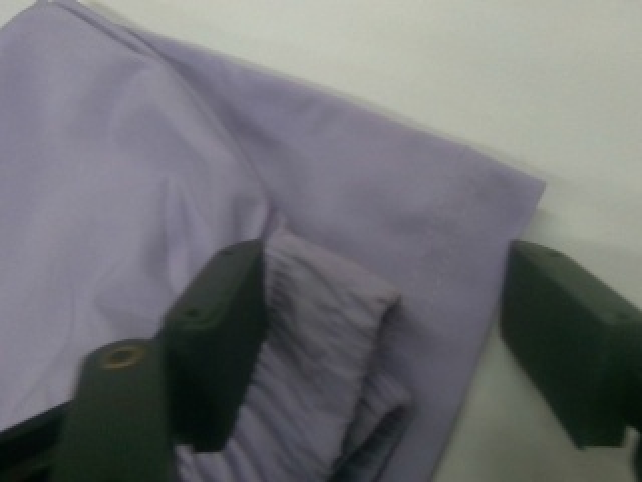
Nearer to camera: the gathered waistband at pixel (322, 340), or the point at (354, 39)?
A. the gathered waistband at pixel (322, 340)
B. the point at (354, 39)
A

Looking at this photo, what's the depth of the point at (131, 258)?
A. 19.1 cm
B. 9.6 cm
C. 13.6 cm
C

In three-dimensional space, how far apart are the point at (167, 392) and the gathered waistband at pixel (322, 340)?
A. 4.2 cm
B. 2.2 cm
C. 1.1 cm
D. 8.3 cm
A

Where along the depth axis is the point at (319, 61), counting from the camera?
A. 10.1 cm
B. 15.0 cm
B

